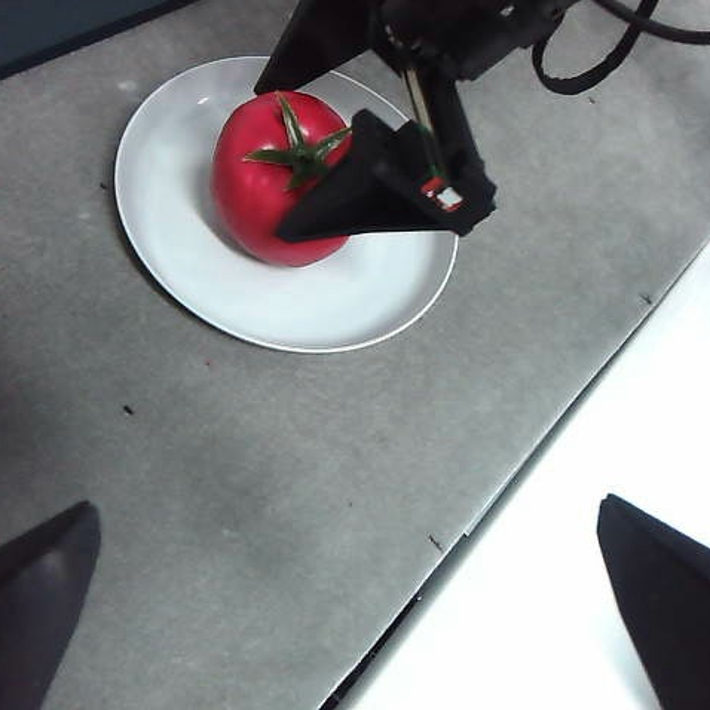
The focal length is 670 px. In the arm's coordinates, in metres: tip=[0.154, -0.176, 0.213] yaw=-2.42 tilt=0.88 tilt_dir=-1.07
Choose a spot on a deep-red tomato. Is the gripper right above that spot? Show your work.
Deep-red tomato: at (256, 190)
Spot straight below the gripper: (244, 633)
Offset right in the image ≈ -0.013 m
Offset up in the image ≈ 0.188 m
Image right, in the arm's axes = (cos(yaw), sin(yaw)) = (cos(-2.42), sin(-2.42)) = (-0.751, -0.661)
Image up, in the arm's axes = (-sin(yaw), cos(yaw)) = (0.661, -0.751)
Move = offset right × image right + offset up × image up = -0.013 × (-0.751, -0.661) + 0.188 × (0.661, -0.751) = (0.134, -0.133) m
Goal = tip + move = (0.154, -0.176) + (0.134, -0.133) = (0.288, -0.309) m
Length of the move = √(0.134² + (-0.133)²) = 0.189 m
Lined up (within 0.02 m)? 0.189 ≥ 0.02, so no
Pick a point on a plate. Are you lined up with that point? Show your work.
Plate: at (351, 300)
Spot straight below the gripper: (244, 633)
Offset right in the image ≈ 0.046 m
Offset up in the image ≈ 0.167 m
Image right, in the arm's axes = (cos(yaw), sin(yaw)) = (cos(-2.42), sin(-2.42)) = (-0.751, -0.661)
Image up, in the arm's axes = (-sin(yaw), cos(yaw)) = (0.661, -0.751)
Move = offset right × image right + offset up × image up = 0.046 × (-0.751, -0.661) + 0.167 × (0.661, -0.751) = (0.076, -0.156) m
Goal = tip + move = (0.154, -0.176) + (0.076, -0.156) = (0.230, -0.332) m
Length of the move = √(0.076² + (-0.156)²) = 0.174 m
Lined up (within 0.02 m)? 0.174 ≥ 0.02, so no
